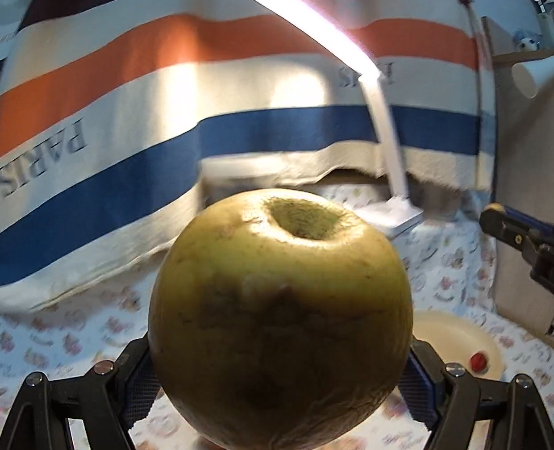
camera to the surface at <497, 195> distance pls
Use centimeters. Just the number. 40.5
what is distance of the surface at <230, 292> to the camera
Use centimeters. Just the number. 6.0
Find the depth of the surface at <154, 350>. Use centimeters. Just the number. 6.9
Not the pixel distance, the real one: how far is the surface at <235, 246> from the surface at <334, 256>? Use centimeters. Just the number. 2.4
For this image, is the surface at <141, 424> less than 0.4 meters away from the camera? Yes.
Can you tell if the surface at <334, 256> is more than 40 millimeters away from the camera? Yes.
